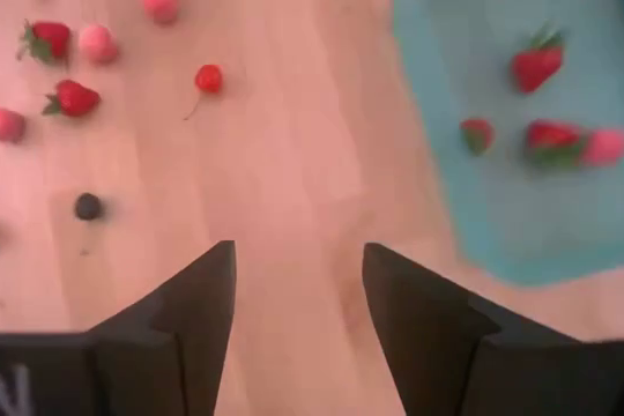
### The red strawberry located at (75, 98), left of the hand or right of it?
left

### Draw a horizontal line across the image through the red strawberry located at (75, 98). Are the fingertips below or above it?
below

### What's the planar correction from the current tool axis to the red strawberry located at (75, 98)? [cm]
17.9 cm left, 3.0 cm up

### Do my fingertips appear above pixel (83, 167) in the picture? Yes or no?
no

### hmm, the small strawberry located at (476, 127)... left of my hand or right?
right

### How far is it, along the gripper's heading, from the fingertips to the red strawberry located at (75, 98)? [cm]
approximately 25.1 cm

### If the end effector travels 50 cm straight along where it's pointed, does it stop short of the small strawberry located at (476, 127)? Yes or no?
no

